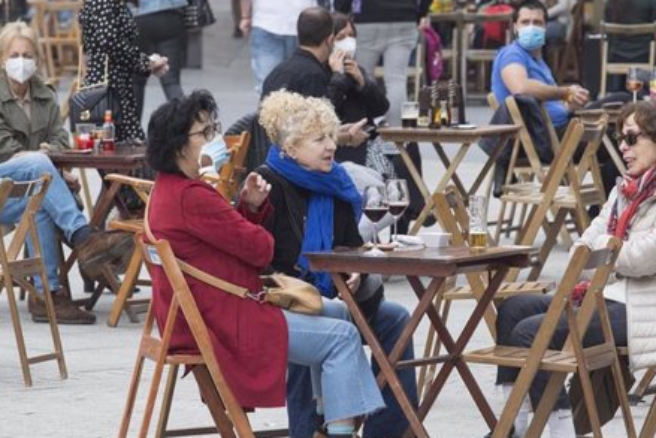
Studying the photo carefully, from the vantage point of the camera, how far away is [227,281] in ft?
43.4

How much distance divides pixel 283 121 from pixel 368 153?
7802 mm

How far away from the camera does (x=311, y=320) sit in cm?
1329

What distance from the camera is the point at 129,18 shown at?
2247cm

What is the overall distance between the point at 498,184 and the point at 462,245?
9222 millimetres

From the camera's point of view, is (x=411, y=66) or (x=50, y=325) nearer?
(x=50, y=325)

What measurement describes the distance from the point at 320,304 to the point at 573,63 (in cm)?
2844

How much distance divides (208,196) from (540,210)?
7.68m

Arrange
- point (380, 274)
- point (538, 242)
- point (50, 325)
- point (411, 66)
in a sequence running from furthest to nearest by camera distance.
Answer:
1. point (411, 66)
2. point (538, 242)
3. point (50, 325)
4. point (380, 274)

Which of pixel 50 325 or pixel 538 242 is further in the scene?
pixel 538 242

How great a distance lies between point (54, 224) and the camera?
19906mm

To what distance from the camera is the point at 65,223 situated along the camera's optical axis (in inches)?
777

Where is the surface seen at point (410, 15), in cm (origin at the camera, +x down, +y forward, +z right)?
(-143, 2997, 58)

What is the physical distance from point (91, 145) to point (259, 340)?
23.4 feet

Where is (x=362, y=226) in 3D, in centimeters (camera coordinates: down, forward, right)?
(3, 1433, 12)

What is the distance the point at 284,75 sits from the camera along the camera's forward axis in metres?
20.9

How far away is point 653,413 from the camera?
13.5m

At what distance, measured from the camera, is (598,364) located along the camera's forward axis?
42.9 ft

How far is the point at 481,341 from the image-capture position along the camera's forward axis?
1873 cm

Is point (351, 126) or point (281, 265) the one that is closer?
point (281, 265)

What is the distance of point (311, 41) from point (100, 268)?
178cm

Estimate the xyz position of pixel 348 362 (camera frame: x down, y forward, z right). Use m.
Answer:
(0.44, 13.12, 0.06)

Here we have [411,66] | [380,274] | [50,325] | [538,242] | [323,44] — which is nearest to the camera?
[380,274]
